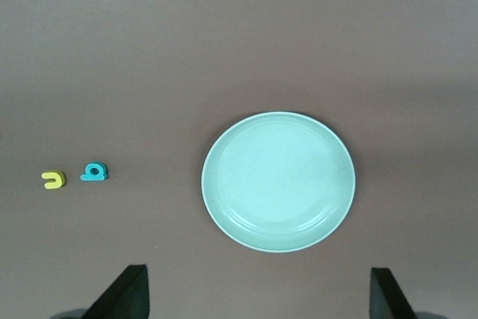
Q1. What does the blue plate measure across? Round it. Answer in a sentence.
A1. I'd put it at 20 cm.

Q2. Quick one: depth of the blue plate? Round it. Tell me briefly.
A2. Roughly 51 cm from the viewpoint.

